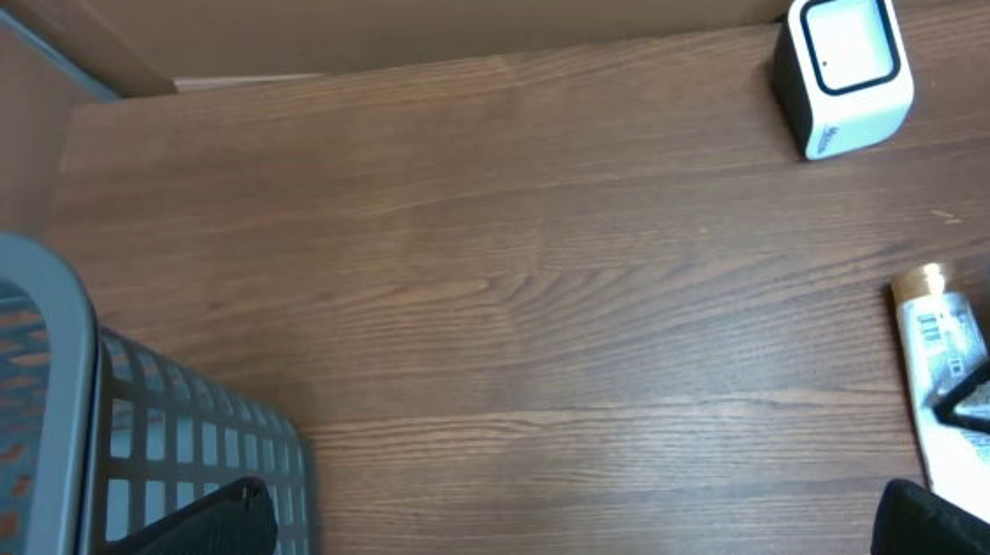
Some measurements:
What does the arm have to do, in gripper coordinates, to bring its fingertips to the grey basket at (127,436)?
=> It's 20.9cm to the left, 10.1cm down and 14.4cm forward in the gripper's frame.
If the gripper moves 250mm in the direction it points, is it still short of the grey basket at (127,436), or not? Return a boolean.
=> False
